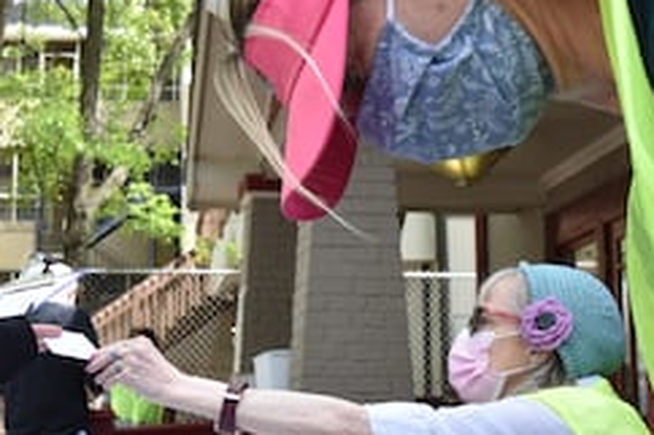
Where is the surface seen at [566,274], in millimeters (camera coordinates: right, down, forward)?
(689, 167, 3748)

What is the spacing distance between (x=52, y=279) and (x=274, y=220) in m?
10.5

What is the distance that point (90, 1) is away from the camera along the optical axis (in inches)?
740

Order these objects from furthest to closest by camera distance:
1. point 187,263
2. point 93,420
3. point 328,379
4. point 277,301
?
1. point 187,263
2. point 277,301
3. point 328,379
4. point 93,420

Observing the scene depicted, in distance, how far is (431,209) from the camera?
39.0 feet

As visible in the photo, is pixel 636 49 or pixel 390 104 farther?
pixel 390 104

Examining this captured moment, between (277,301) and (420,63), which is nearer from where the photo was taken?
(420,63)

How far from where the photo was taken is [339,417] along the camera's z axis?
256 centimetres

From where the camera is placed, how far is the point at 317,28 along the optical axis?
4.47 ft

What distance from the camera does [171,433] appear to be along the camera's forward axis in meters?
7.26

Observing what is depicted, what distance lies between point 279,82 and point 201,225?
2894cm

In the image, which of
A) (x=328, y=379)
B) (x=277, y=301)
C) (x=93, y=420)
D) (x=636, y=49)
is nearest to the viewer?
(x=636, y=49)

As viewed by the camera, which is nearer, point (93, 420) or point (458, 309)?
point (93, 420)

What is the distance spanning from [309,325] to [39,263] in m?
6.78

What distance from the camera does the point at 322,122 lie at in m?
1.41

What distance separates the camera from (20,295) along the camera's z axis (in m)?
2.46

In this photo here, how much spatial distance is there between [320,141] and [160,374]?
4.79 ft

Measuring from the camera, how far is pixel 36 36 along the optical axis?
28806mm

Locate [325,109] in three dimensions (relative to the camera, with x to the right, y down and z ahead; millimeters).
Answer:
(-2, -117, 1399)

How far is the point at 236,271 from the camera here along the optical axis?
16977mm

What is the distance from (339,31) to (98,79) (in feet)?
59.4

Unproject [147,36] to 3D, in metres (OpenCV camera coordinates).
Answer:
(-3.12, -3.13, 22.09)

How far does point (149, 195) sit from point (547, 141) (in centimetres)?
1302
